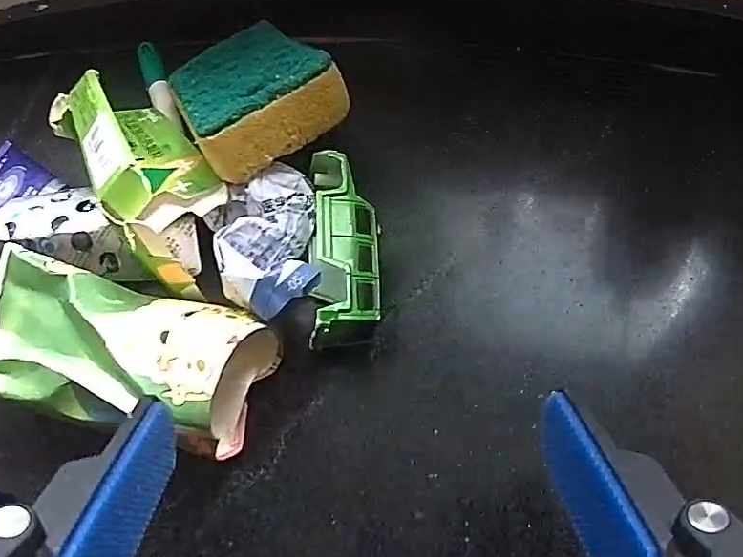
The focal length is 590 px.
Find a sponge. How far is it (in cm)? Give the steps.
Location: (258, 93)
Edge pixels: (192, 135), (328, 54)
Apparent span = √((328 − 192)² + (135 − 54)²) = 158 px
Real span ≈ 6.4 cm
Distance = focal length × real span / apparent span = 590 × 6.4 / 158 = 23.9 cm
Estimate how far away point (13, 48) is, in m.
0.387
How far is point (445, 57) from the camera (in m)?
0.289
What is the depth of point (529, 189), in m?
0.244
